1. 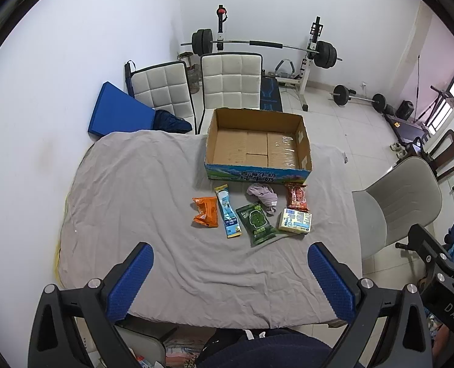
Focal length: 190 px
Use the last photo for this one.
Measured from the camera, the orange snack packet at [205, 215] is 0.484 m away.
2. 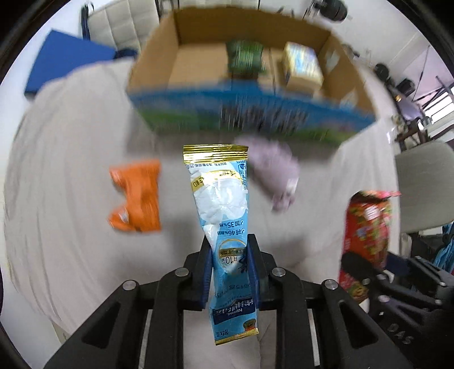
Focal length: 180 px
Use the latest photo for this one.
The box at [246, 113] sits 0.203 m from the camera.
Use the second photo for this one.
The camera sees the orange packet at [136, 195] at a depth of 0.219 m.
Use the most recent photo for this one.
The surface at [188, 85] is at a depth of 0.275 m.
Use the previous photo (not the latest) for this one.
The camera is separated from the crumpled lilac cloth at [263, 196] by 0.504 m.
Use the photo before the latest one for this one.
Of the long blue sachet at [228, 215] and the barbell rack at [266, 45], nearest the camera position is the long blue sachet.
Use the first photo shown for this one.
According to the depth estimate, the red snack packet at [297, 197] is 0.504 m from the camera.
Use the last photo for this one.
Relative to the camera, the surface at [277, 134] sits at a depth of 0.254 m.
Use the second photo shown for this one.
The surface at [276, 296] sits 0.064 m from the camera.
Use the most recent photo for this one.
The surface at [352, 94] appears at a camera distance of 0.199 m.
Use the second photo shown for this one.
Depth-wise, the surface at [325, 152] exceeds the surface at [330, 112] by 0.101 m.
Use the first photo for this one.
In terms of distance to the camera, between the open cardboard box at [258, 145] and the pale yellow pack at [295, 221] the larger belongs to the open cardboard box.
